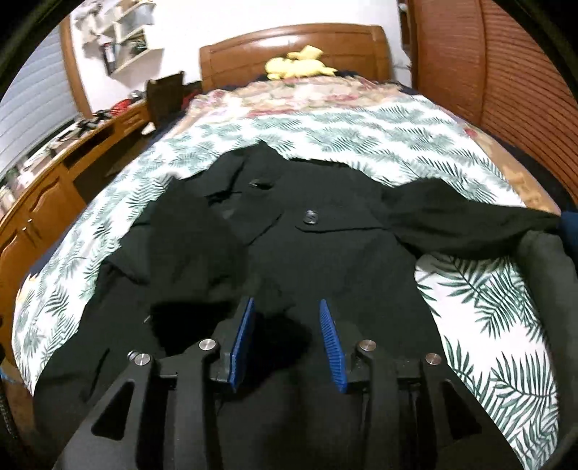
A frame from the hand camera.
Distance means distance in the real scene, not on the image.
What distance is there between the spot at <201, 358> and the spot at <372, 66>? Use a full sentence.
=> The actual distance between the spot at <201, 358> and the spot at <372, 66> is close to 1.824 m.
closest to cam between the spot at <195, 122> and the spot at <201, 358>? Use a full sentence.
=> Comparing the spot at <195, 122> and the spot at <201, 358>, the smaller distance from the camera belongs to the spot at <201, 358>.
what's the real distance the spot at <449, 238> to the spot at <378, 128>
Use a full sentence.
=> Going straight from the spot at <449, 238> to the spot at <378, 128> covers 0.418 m.
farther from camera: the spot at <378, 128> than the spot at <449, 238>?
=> yes
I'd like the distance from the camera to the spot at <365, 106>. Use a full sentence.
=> The spot at <365, 106> lies at roughly 0.674 m from the camera.
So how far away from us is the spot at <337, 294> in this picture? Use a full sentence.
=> The estimated depth of the spot at <337, 294> from the camera is 0.223 m.
